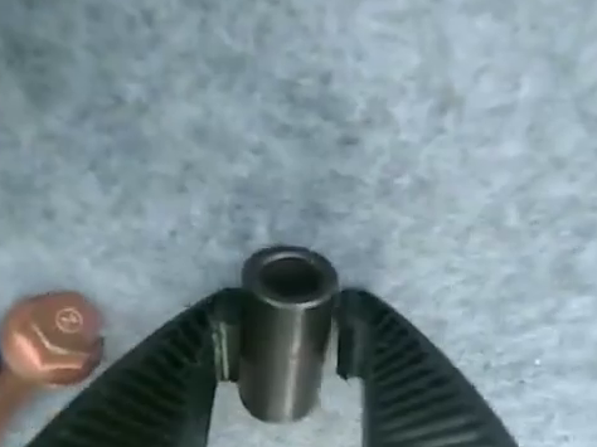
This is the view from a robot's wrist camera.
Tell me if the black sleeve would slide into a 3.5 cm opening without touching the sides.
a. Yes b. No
a
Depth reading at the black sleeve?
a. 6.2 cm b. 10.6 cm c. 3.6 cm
b
